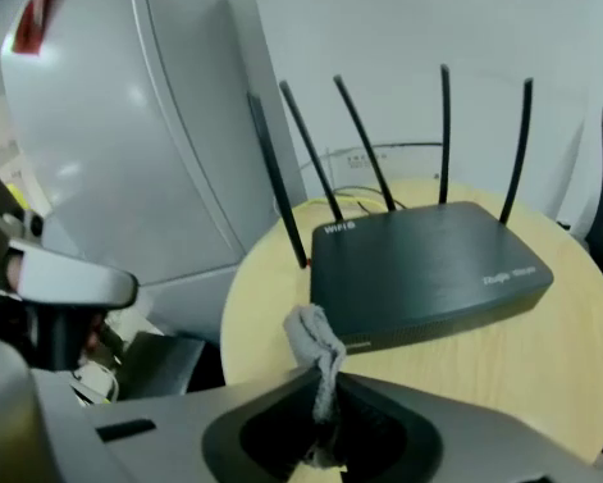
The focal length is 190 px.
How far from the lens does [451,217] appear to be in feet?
0.680

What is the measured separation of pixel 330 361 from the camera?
0.096 meters

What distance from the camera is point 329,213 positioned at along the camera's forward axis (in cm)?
39.1

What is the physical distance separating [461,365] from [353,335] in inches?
4.09

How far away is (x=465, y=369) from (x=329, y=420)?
126 millimetres

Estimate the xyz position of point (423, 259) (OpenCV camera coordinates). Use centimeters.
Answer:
(11.9, 1.5, 16.7)

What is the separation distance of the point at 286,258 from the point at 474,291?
10.05 inches

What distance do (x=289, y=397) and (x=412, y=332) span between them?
113mm

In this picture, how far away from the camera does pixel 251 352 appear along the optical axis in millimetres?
190

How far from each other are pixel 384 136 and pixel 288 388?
562 millimetres

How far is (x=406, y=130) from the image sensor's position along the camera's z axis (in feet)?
1.407

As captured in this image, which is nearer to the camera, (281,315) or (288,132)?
(281,315)

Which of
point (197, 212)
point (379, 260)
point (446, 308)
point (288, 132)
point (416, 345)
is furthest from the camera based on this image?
point (288, 132)

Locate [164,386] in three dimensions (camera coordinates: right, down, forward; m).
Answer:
(-0.409, 0.391, 0.411)

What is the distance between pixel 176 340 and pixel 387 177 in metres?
0.818

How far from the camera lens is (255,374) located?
0.168 m

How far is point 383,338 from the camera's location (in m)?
0.134

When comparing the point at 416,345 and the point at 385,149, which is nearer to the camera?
the point at 416,345

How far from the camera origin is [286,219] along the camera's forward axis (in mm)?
218

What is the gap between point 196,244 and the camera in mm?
377

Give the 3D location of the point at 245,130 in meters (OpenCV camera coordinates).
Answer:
(-0.176, -0.340, 0.560)

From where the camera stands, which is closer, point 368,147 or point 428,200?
point 368,147

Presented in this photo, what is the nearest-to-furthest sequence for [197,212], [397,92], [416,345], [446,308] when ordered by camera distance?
[446,308] < [416,345] < [197,212] < [397,92]
